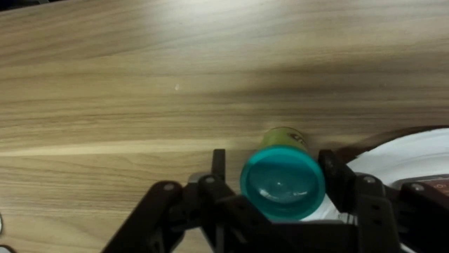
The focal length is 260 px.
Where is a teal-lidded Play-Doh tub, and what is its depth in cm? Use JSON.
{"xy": [282, 186], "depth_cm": 16.2}
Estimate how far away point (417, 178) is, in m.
0.191
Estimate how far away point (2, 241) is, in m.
0.317
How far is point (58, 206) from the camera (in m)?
0.277
